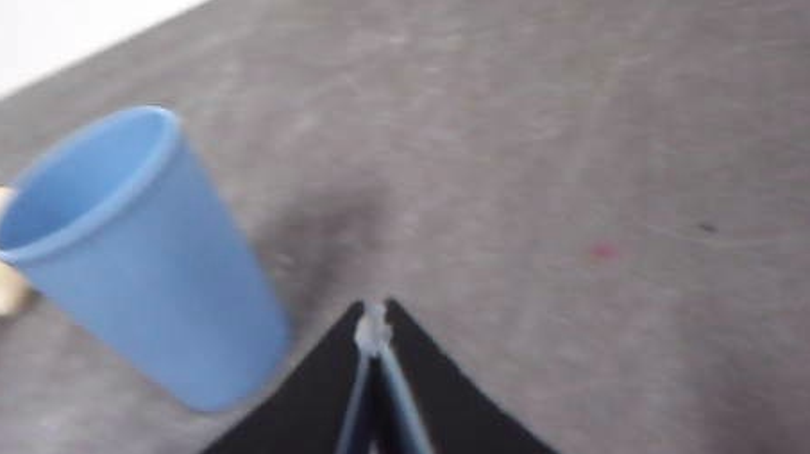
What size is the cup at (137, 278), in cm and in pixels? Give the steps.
True span ≈ 12.4 cm
Opposite edges: (62, 142), (210, 409)
Span in pixels = √((210 − 62)² + (409 − 142)²) = 305 px
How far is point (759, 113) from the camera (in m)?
0.311
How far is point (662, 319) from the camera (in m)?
0.262
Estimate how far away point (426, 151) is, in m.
0.403
